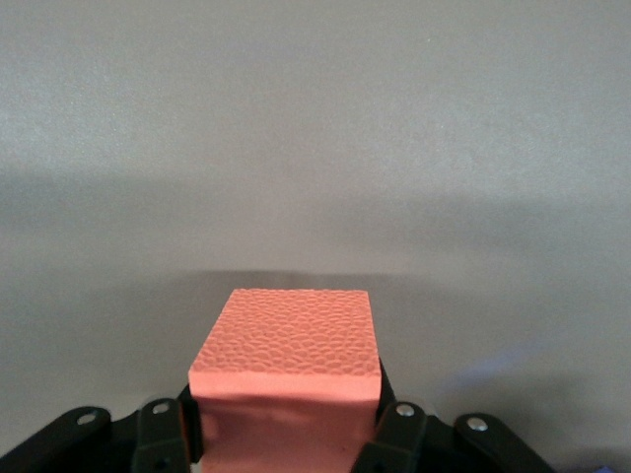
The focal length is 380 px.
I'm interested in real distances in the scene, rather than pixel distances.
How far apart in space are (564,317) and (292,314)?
19.6 centimetres

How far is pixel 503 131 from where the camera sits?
220 mm

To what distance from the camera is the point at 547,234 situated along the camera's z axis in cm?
23.4

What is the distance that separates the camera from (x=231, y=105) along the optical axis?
0.670 feet

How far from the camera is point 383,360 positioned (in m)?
0.239

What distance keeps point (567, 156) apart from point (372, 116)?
0.396 feet

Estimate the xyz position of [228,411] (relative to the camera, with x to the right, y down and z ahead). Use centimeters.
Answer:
(-2.8, 5.3, 11.8)

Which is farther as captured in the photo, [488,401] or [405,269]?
[488,401]

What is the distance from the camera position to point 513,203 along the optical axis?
0.228m

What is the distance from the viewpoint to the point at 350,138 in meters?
0.213

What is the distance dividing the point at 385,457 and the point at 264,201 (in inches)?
6.05

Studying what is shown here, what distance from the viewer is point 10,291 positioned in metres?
0.212

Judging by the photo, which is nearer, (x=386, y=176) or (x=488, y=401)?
(x=386, y=176)

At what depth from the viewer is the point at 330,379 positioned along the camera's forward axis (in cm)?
11.3

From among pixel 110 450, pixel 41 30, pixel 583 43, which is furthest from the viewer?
pixel 583 43

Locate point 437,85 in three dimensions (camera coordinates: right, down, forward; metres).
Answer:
(0.066, -0.087, 0.212)

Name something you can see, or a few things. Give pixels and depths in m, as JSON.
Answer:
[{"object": "orange block", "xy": [286, 370], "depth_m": 0.114}]

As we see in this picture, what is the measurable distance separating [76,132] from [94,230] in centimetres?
5.2
